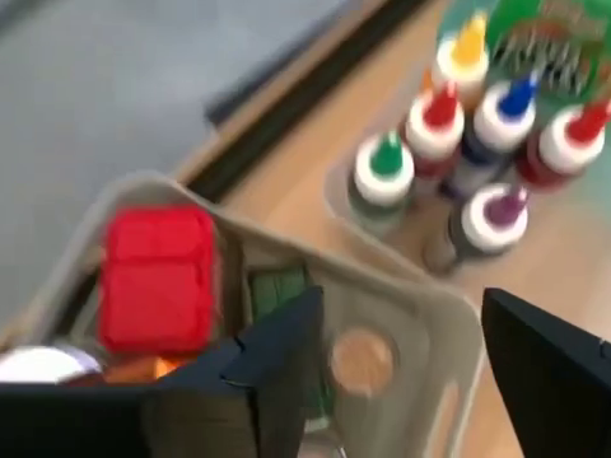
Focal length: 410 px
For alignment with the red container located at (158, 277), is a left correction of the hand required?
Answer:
Yep.
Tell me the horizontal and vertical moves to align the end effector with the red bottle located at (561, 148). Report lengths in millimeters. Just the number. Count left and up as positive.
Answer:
(-88, 25)
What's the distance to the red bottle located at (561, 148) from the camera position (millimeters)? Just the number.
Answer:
205
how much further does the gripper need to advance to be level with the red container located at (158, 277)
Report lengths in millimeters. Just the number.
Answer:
68
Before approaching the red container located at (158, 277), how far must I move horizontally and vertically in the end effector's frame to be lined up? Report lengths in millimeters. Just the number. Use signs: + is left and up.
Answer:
(102, -26)
